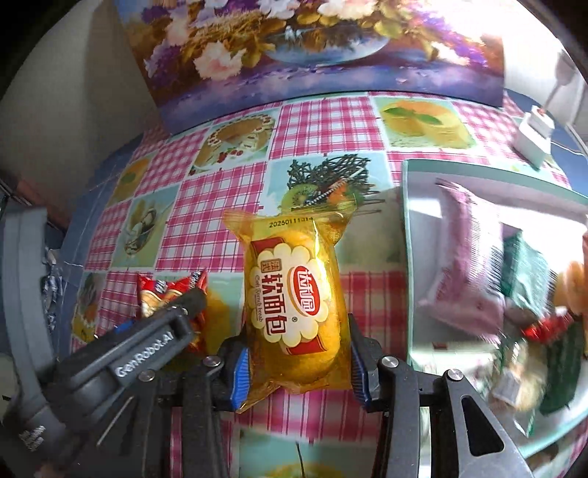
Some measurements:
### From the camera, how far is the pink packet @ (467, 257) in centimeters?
Approx. 10.4cm.

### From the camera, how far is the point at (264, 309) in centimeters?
Approx. 9.2cm.

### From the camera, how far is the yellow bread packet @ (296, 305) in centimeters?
Approx. 9.1cm.

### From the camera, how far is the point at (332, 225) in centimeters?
Approx. 11.6cm.

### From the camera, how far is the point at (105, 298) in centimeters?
Approx. 22.8cm.

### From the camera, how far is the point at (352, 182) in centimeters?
Approx. 19.1cm.

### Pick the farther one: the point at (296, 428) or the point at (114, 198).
The point at (114, 198).

